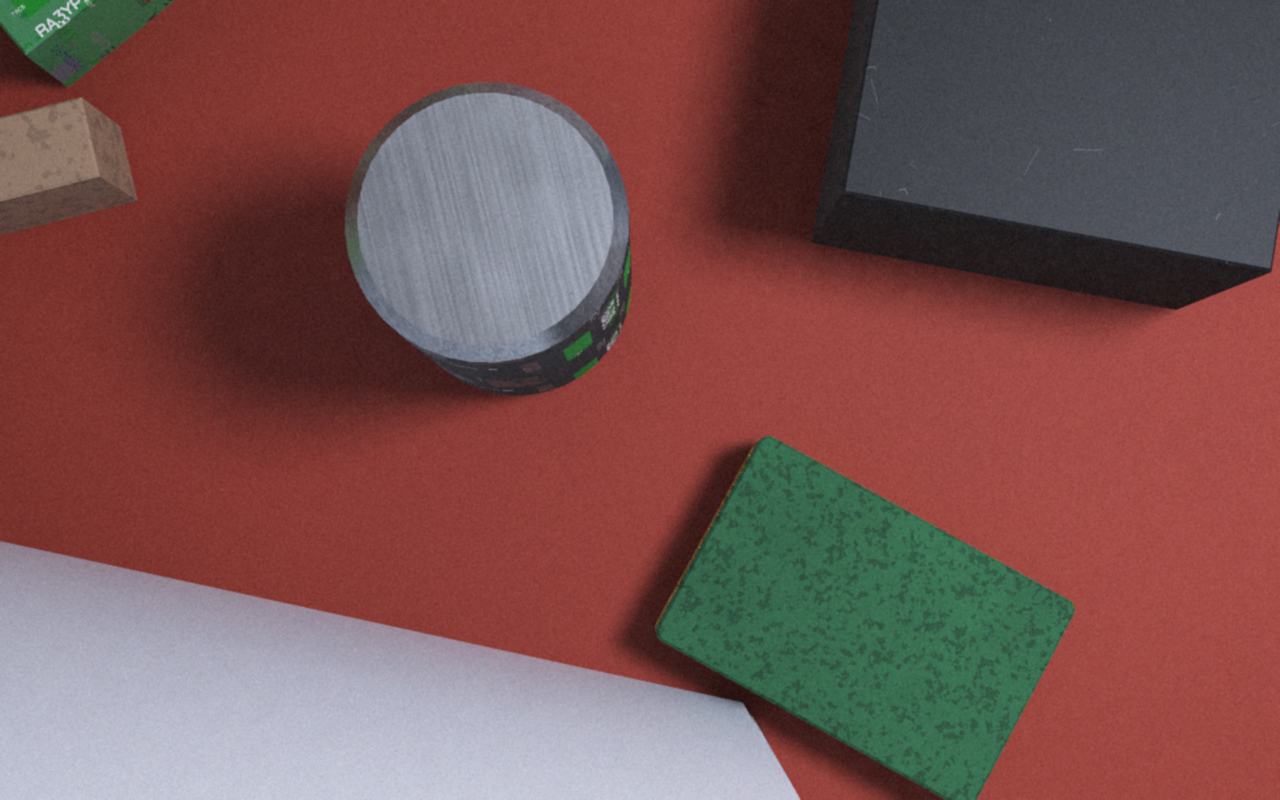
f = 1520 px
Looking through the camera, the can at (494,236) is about 15.4in away.
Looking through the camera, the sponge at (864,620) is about 18.4in away.
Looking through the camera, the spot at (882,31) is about 16.9in away.
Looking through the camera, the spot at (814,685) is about 18.4in away.
